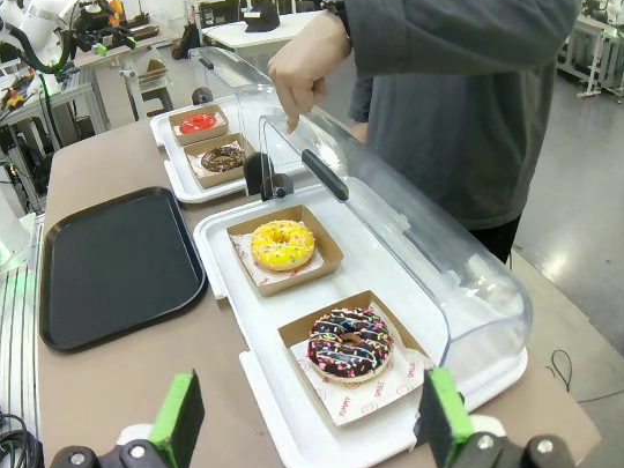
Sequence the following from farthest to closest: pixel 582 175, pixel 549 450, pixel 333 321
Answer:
pixel 582 175 → pixel 333 321 → pixel 549 450

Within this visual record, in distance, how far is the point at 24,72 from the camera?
256.9 cm

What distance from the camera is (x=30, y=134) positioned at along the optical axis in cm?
228.4

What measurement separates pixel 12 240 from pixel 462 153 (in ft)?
3.31

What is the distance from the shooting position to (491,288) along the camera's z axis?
1.111ft

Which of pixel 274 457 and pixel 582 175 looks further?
pixel 582 175

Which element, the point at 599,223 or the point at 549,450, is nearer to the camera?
the point at 549,450

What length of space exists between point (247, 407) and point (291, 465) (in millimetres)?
98

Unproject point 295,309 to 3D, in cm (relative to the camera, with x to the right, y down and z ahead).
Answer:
(-2.1, 9.7, 53.1)

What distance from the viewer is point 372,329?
45.1cm

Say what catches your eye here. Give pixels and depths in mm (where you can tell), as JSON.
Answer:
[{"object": "chocolate-iced donut", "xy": [348, 343], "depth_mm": 447}, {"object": "tray", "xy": [114, 266], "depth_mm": 618}, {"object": "white case", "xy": [272, 421], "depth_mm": 390}, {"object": "clear lid", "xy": [410, 224]}]

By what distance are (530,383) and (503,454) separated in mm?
417

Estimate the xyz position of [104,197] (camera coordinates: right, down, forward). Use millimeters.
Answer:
(-423, -79, 777)

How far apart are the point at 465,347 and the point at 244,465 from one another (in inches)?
9.83

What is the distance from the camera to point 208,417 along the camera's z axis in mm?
421

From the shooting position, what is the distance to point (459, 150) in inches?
23.83

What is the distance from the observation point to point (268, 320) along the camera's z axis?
515 mm

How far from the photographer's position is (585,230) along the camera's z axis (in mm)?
1878
